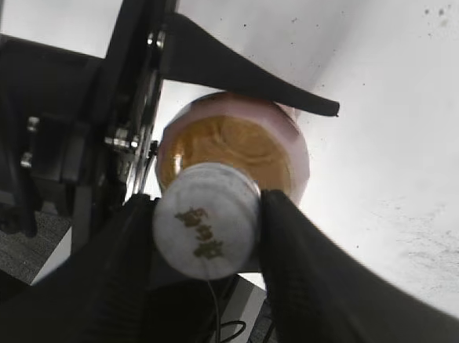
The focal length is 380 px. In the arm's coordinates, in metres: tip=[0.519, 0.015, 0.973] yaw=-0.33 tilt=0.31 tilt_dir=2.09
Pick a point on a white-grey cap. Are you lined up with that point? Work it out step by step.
White-grey cap: at (206, 219)
Where the gripper would land: (206, 221)
Gap right in the picture ~ 0.004 m
Gap up in the picture ~ 0.009 m
Picture right, in the arm's axes = (cos(yaw), sin(yaw)) = (cos(-0.33), sin(-0.33)) = (0.946, -0.324)
Picture up, in the arm's axes = (-sin(yaw), cos(yaw)) = (0.324, 0.946)
Move = gap right * picture right + gap up * picture up = 0.004 * (0.946, -0.324) + 0.009 * (0.324, 0.946) = (0.007, 0.007) m
New position = tip + move = (0.519, 0.015) + (0.007, 0.007) = (0.526, 0.022) m
Distance to move = sqrt(0.007**2 + 0.007**2) = 0.010 m
Lined up (within 0.02 m)? 0.010 < 0.02, so yes
